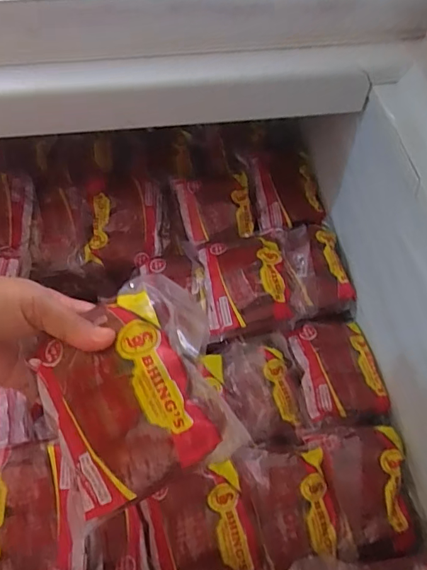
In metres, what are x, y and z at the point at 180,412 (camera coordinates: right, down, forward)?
(-0.021, 0.082, 0.291)

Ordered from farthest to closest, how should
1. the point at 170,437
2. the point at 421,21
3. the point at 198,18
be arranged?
the point at 421,21
the point at 198,18
the point at 170,437

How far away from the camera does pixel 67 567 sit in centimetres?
40.4

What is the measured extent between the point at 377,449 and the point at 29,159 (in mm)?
605

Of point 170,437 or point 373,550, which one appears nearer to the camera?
point 170,437

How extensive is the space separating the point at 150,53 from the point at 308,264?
29.2 centimetres

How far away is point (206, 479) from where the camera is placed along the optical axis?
1.443ft

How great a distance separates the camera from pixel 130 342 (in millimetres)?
303

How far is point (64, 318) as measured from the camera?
29.7 cm

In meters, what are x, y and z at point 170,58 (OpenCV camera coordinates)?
(-0.043, -0.226, 0.453)

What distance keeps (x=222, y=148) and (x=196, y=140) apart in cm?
4.1

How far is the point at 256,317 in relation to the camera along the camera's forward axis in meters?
0.52

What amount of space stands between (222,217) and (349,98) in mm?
215

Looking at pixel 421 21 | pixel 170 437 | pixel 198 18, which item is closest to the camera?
pixel 170 437

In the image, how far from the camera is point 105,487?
0.967ft

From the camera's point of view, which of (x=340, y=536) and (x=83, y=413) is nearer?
(x=83, y=413)

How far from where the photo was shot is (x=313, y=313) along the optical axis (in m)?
0.56

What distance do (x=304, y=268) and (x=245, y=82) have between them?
0.22m

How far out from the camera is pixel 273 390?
51.0 cm

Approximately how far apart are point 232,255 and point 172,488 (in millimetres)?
268

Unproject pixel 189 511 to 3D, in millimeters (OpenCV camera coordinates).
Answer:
(-23, 215, 431)

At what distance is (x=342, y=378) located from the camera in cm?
50.6

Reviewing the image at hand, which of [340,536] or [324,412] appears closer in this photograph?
[340,536]
